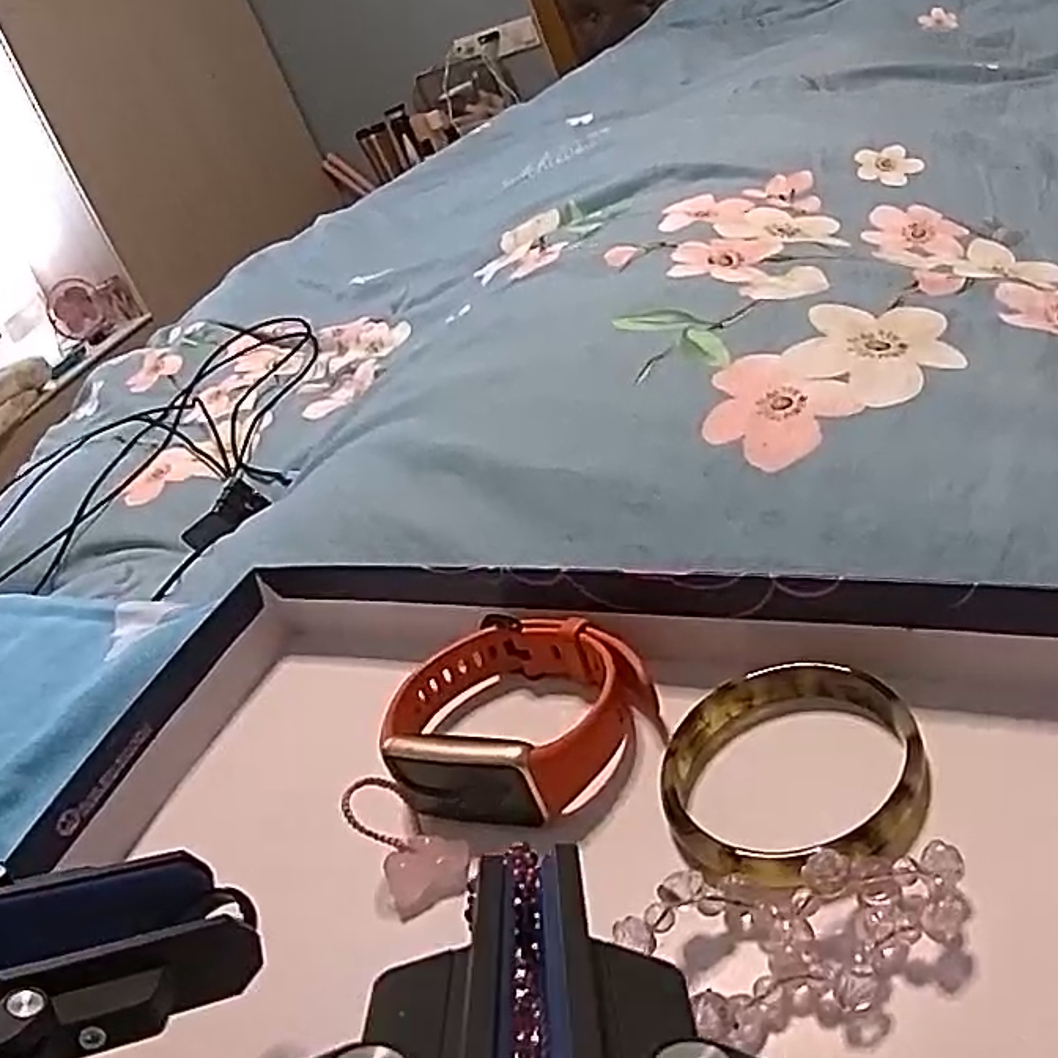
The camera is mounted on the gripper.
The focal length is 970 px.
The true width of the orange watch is 6.8 centimetres.
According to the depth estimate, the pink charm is 23.6 centimetres from the camera.
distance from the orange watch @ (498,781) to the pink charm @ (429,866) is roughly 2.9 centimetres
